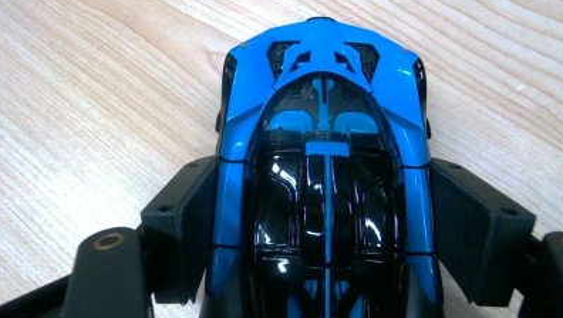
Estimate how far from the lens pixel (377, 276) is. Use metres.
About 0.071 metres.
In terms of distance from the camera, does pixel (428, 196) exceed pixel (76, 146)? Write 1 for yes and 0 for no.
0
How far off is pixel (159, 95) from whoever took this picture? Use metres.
About 0.130 metres.
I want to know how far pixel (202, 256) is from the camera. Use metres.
About 0.073 metres.
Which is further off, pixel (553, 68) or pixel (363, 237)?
Pixel (553, 68).
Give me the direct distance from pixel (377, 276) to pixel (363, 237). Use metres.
About 0.009 metres.
